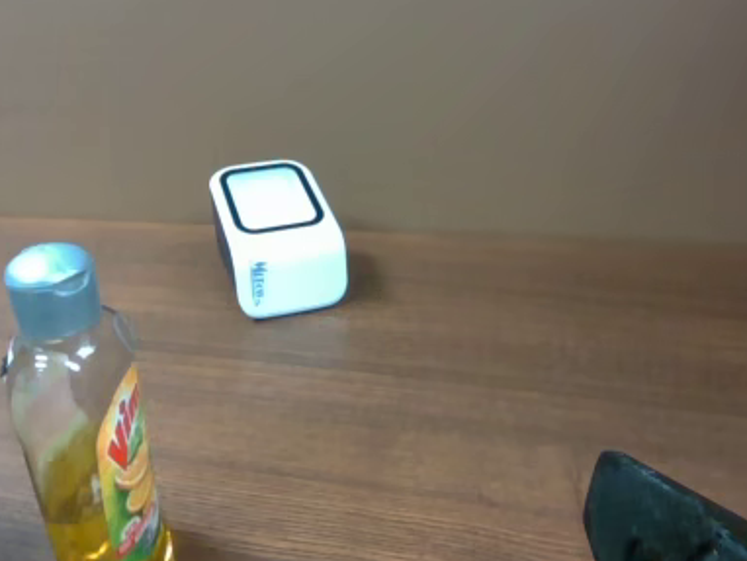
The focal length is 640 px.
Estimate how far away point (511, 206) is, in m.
0.59
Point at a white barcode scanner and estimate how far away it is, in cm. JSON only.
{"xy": [280, 237], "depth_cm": 48.3}
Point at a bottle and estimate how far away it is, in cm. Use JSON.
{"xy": [73, 378], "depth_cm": 22.6}
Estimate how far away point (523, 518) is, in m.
0.31
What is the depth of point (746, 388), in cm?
39.2
